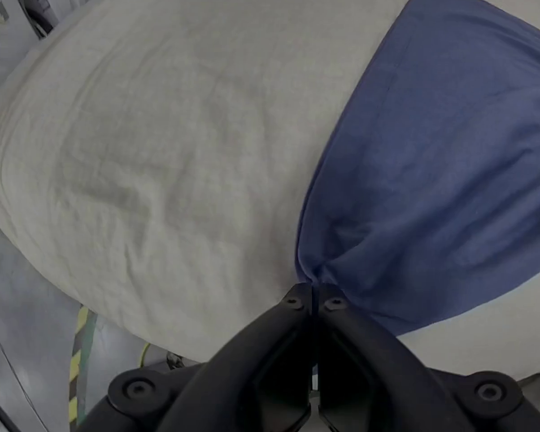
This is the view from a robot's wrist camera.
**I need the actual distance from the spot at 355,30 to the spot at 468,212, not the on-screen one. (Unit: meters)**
0.196

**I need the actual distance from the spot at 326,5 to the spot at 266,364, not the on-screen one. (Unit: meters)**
0.324

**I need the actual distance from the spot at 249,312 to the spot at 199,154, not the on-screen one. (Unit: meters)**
0.101

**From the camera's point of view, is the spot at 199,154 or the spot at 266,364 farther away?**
spot at 199,154

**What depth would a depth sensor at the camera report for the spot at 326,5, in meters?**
0.216

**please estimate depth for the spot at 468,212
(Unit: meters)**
0.126

